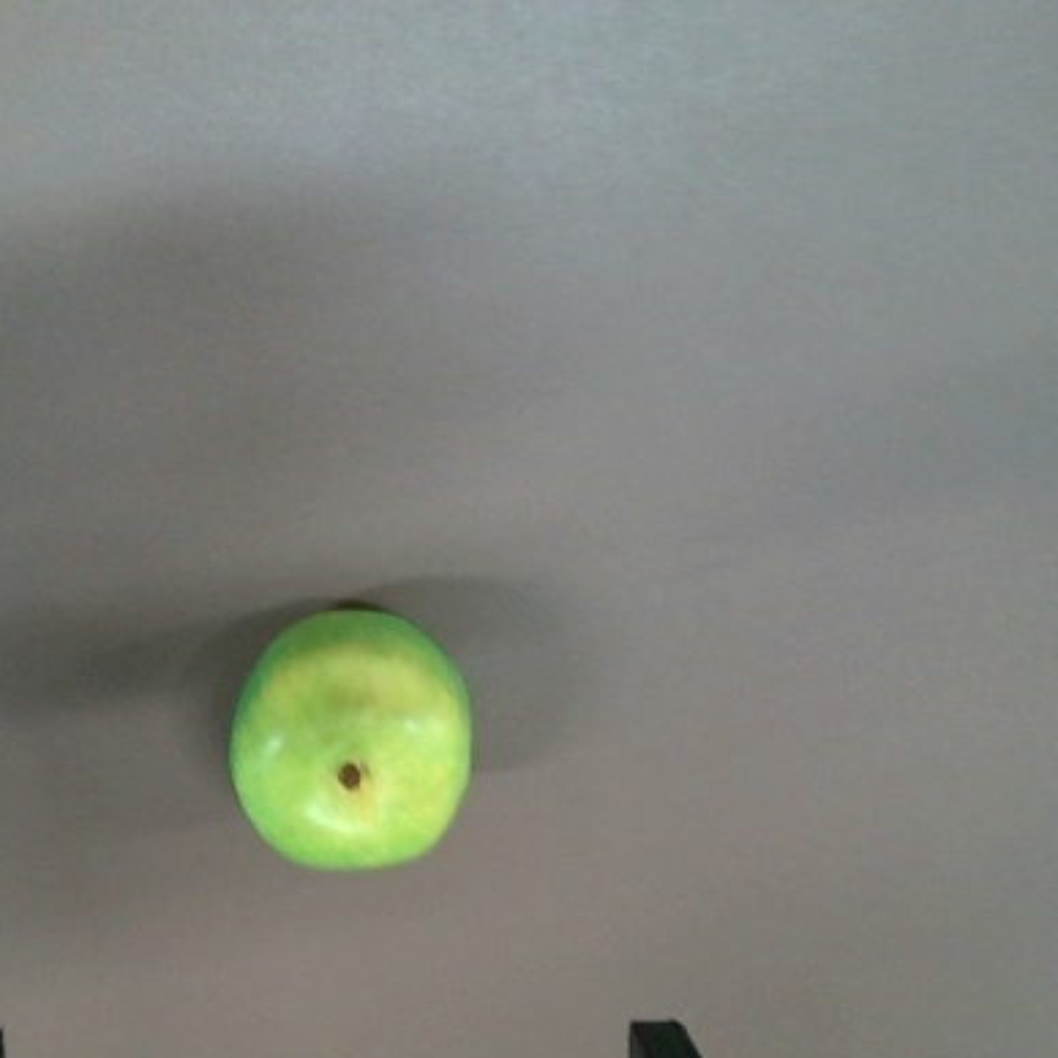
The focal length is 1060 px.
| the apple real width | 2.9 inches |
